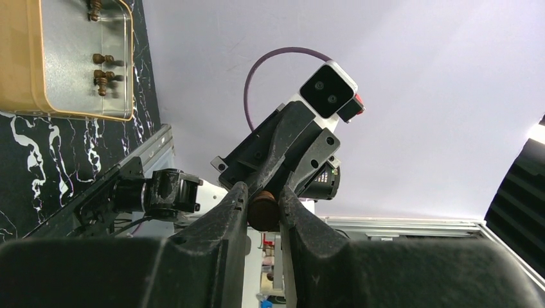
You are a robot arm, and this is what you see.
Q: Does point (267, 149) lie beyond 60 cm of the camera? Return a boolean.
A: False
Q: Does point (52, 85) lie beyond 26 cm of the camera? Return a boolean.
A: True
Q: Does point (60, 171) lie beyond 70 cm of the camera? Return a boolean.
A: False
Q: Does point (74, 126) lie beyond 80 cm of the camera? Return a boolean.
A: False
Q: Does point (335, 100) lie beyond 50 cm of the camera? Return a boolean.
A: False
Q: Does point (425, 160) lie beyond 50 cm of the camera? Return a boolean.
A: True
